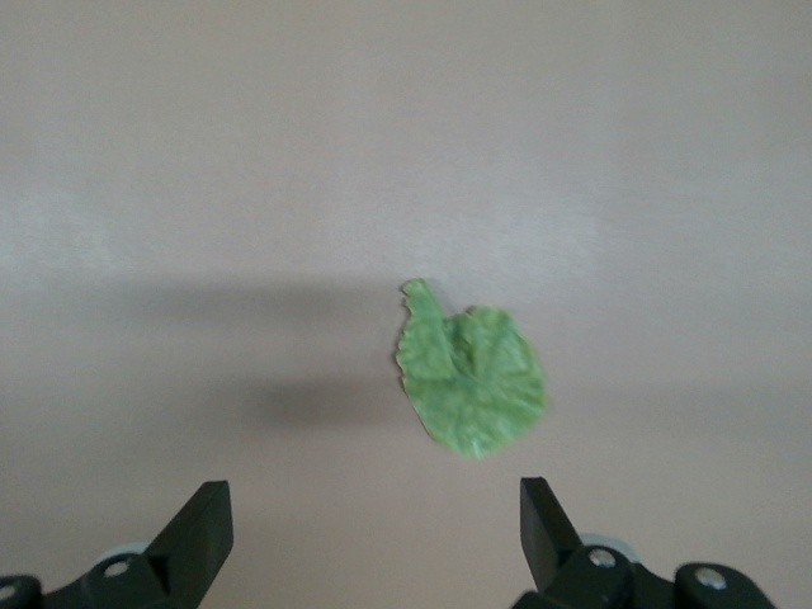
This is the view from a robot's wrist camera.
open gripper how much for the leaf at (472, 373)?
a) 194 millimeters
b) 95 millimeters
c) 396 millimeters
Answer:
b
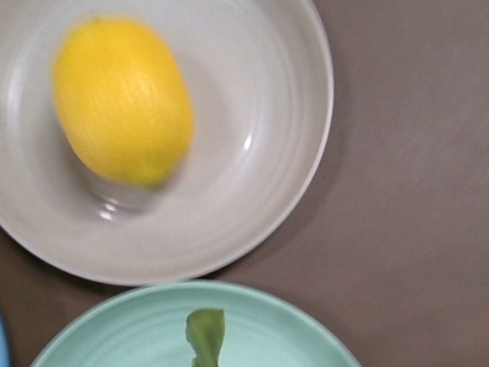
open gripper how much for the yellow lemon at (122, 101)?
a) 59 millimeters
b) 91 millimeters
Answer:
a
